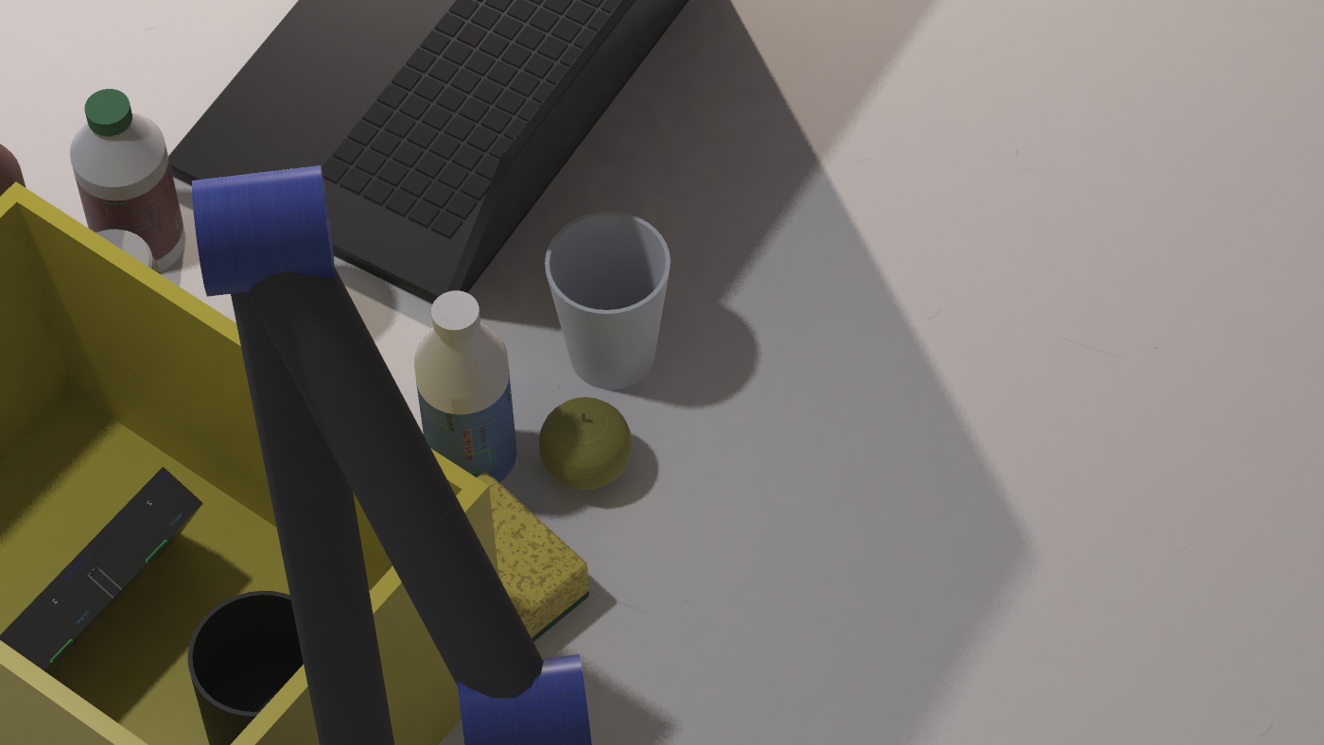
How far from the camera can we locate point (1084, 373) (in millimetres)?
2339

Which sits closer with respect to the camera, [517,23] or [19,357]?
[19,357]

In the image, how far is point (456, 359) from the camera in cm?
216.8

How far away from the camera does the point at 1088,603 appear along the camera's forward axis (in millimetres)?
2240

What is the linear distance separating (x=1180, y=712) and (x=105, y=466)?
2.389ft

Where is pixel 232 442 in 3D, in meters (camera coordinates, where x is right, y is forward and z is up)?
(-0.277, 2.220, -0.045)

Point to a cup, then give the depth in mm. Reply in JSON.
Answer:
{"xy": [609, 280], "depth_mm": 2333}

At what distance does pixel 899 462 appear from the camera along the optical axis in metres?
2.302

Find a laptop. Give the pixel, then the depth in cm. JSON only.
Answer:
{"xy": [425, 118], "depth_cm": 245.2}

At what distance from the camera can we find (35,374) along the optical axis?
2.289m

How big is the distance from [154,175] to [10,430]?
0.196 m

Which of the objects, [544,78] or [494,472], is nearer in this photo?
[494,472]

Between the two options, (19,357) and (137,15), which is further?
(137,15)

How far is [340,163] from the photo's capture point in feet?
7.977

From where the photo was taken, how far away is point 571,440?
2.252 metres

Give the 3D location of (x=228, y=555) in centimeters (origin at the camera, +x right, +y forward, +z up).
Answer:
(-28.5, 226.7, -12.0)

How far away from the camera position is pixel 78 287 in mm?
2198

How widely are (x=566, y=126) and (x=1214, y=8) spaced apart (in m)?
0.514

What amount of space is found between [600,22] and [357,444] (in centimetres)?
99.2
